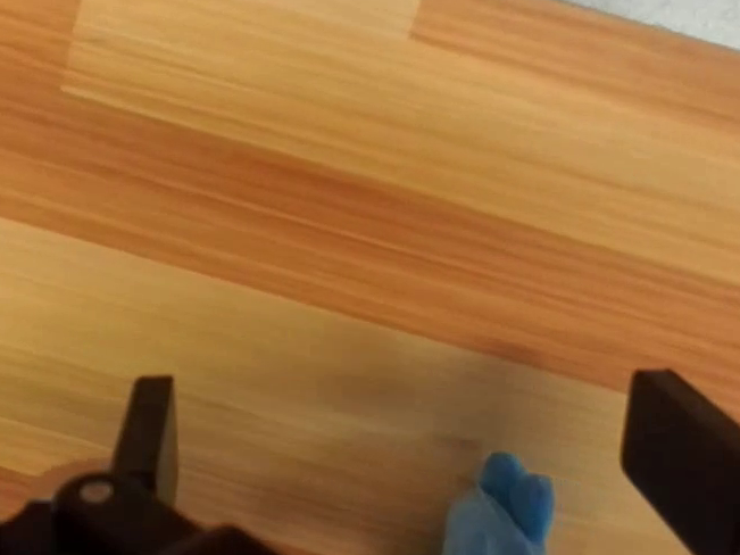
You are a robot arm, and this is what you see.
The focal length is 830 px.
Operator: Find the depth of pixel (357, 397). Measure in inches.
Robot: 7.9 in
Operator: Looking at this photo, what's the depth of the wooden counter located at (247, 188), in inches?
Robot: 7.5 in
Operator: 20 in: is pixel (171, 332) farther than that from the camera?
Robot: no
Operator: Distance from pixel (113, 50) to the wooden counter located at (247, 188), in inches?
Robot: 1.7 in
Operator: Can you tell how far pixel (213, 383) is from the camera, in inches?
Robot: 7.8 in
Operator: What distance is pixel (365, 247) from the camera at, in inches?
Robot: 7.6 in
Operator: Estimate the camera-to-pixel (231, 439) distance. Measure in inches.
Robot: 7.9 in
